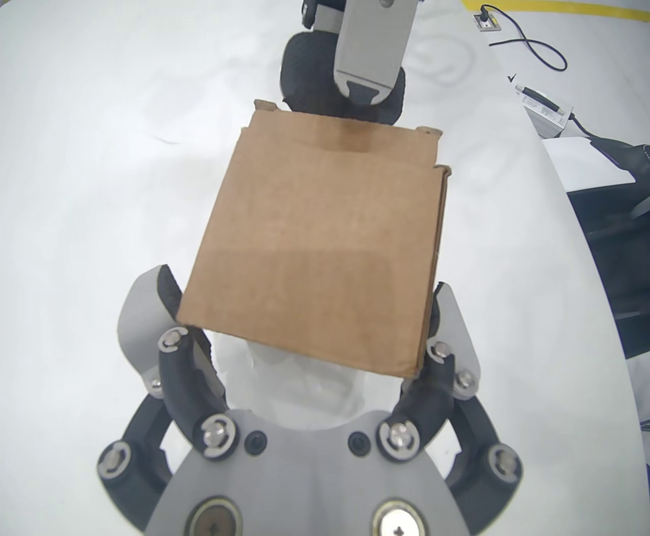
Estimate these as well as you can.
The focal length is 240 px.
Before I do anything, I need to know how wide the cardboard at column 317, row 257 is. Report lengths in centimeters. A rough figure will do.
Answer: 8 centimeters
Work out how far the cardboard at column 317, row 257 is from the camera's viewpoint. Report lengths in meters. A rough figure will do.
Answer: 0.08 meters
